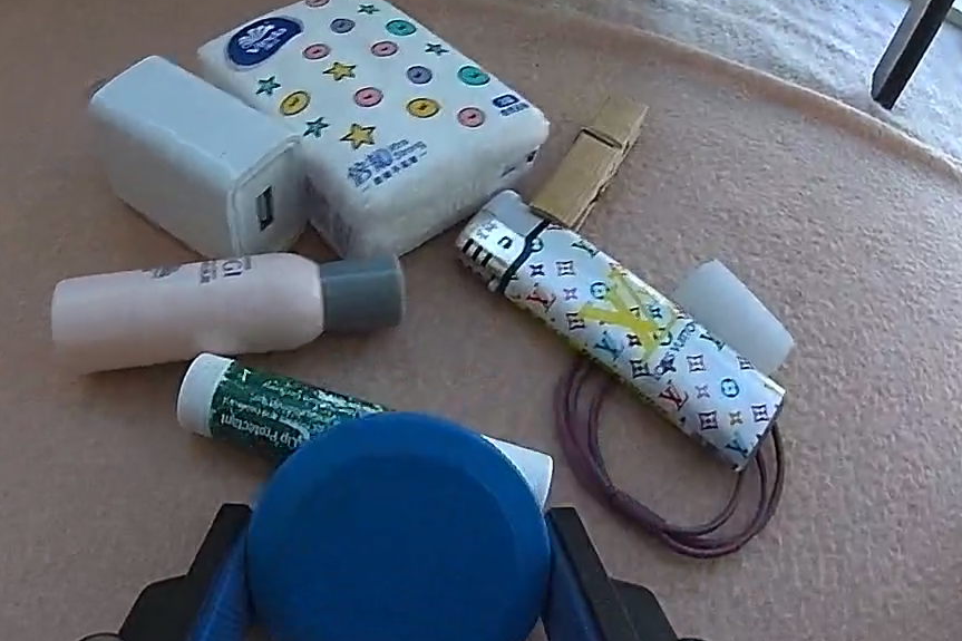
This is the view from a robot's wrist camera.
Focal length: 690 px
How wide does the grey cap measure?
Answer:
1.7cm
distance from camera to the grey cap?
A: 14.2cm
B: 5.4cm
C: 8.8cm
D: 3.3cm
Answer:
A
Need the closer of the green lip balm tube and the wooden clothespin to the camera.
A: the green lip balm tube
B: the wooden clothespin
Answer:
A
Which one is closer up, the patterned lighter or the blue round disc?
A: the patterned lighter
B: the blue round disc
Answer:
B
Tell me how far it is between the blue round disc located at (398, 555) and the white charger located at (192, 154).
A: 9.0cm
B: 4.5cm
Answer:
A
